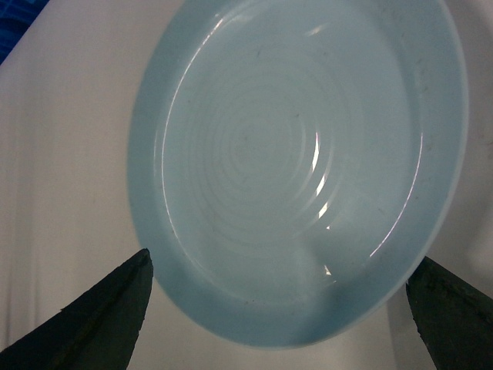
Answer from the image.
Prompt: What left-right and up-down translation of the end effector aligns it with the tray seen at x=300, y=163, leaving depth alone, in inches? Reply in plain English.
Response: The sideways and vertical offset from the gripper's axis to the tray seen at x=300, y=163 is 0.5 in to the right and 0.4 in up.

Prompt: What advance is still needed to bring the fingertips level with the tray seen at x=300, y=163, in inches? Reply in plain English.
Response: The remaining forward travel before the fingers are even with the tray seen at x=300, y=163 is 2.1 in.

